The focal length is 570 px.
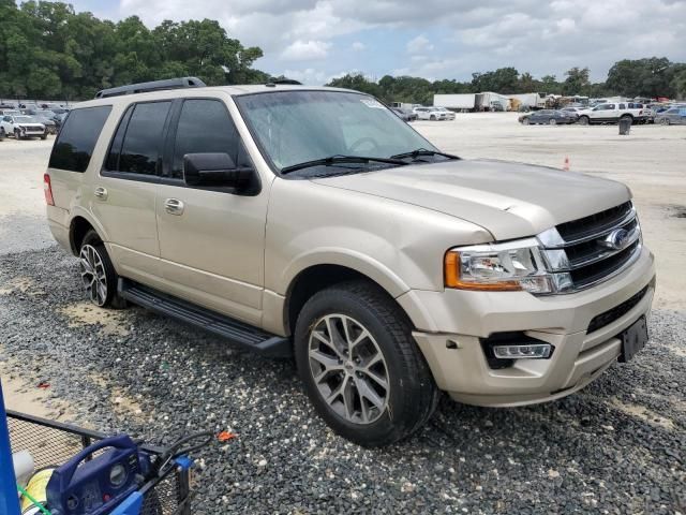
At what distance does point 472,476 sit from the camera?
2.81 m

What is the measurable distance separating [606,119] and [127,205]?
50684mm

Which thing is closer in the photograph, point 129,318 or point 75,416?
point 75,416

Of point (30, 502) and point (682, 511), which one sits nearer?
point (30, 502)

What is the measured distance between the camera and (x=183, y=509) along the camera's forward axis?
2.11m

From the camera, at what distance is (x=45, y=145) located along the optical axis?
3003 centimetres

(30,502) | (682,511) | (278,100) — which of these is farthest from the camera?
(278,100)

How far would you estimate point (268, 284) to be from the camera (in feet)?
11.0

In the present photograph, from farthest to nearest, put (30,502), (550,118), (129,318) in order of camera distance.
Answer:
(550,118)
(129,318)
(30,502)

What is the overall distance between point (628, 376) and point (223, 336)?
267 centimetres

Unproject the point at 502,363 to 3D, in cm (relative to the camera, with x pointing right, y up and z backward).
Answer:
(72, -48, -257)

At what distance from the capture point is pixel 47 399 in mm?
3727

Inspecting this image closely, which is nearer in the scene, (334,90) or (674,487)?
(674,487)

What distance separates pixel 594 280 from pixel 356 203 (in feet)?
3.98

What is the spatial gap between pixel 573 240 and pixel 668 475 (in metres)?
1.24

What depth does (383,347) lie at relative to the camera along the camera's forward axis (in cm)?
277

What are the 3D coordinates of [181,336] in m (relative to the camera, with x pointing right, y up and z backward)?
(-1.34, -0.65, -4.70)

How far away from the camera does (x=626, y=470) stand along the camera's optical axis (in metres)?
2.80

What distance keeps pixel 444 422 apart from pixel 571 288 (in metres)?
1.17

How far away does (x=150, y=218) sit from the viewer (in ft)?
13.8

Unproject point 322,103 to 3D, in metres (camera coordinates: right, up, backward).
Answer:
(-0.15, 1.09, -4.00)

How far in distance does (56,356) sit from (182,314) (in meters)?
1.18

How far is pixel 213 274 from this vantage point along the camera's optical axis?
373cm
